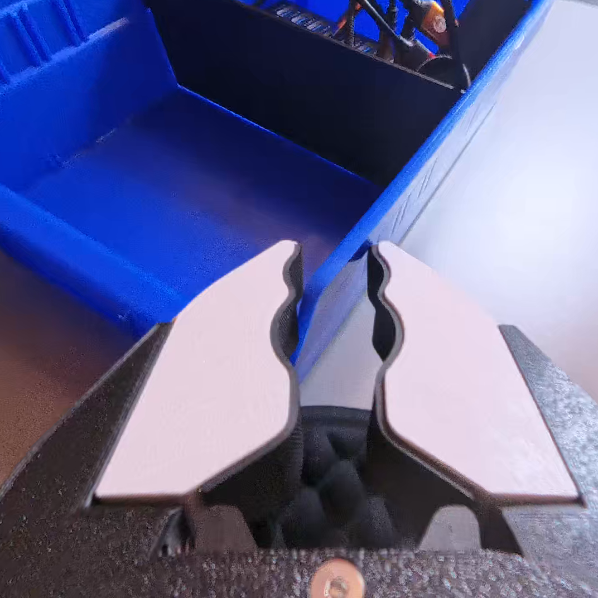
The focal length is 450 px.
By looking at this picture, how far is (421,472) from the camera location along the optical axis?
6.8 cm

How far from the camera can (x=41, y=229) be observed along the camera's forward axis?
0.523 feet

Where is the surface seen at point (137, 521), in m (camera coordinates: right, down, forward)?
(-0.021, 0.029, 0.064)

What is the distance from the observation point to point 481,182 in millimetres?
263

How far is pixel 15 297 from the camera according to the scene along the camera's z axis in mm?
223

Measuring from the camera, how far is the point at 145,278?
5.78 inches

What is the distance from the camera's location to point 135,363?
89mm

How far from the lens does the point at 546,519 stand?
0.194 ft

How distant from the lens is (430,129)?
0.197 meters

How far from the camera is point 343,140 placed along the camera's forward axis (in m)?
0.237

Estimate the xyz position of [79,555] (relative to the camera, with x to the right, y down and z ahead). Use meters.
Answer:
(-0.027, 0.032, 0.061)
